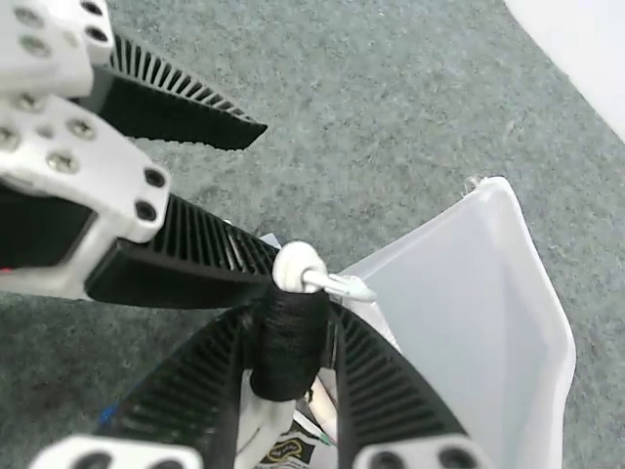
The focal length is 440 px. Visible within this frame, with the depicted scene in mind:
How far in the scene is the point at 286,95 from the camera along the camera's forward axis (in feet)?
1.104

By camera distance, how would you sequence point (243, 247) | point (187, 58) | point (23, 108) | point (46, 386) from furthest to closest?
point (187, 58) > point (46, 386) > point (243, 247) > point (23, 108)

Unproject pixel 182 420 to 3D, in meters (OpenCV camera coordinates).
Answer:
(-0.026, 0.035, 0.084)

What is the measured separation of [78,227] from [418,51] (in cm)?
36.5

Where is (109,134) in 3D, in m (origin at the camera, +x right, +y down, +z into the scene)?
(-0.049, -0.024, 0.103)

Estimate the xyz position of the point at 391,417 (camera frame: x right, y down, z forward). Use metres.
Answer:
(0.014, 0.036, 0.087)

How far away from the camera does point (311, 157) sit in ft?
1.043

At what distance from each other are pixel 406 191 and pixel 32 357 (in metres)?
0.254

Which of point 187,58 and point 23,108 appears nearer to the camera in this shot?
point 23,108

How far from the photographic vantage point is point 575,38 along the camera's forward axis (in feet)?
1.405

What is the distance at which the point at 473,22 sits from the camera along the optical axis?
42.8 cm

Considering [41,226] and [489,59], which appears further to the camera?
[489,59]

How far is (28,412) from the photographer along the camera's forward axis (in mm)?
216

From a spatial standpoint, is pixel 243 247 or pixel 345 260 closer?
pixel 243 247

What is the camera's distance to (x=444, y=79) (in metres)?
0.387

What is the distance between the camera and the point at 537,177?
376 mm

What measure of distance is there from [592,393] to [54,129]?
1.204 ft

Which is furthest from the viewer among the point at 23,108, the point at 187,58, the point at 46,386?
the point at 187,58

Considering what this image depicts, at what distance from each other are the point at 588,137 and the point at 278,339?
1.349 feet

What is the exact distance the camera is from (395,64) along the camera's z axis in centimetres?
37.8

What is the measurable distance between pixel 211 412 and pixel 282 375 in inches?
1.45

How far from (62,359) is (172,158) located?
0.135 metres

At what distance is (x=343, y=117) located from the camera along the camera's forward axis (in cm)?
34.2
